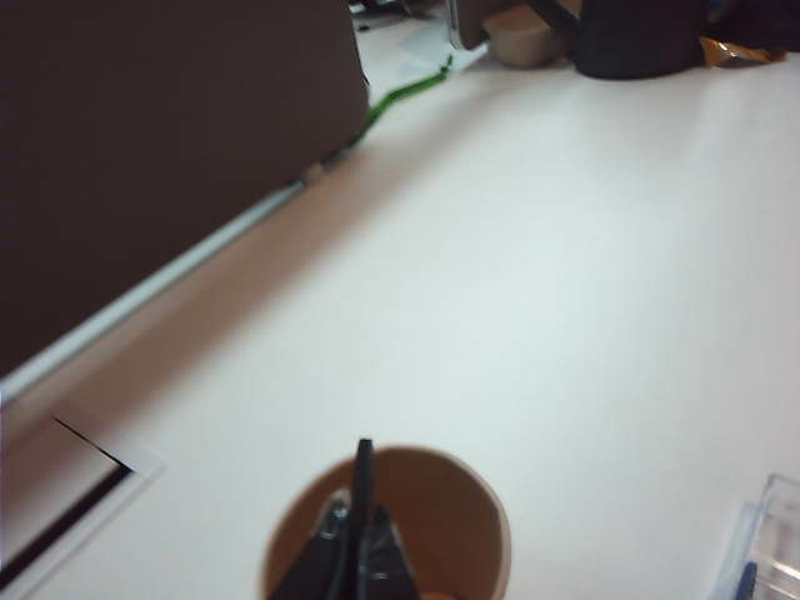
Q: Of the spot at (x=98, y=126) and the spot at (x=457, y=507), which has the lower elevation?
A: the spot at (x=457, y=507)
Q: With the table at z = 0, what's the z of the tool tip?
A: 6 inches
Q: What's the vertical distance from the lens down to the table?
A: 10 inches
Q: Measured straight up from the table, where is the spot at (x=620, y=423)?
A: 0 inches
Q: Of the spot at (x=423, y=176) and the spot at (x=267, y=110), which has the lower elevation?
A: the spot at (x=423, y=176)
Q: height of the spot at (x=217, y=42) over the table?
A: 6 inches
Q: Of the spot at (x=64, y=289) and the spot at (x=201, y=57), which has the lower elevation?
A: the spot at (x=64, y=289)
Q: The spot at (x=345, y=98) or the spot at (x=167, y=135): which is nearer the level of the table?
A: the spot at (x=345, y=98)
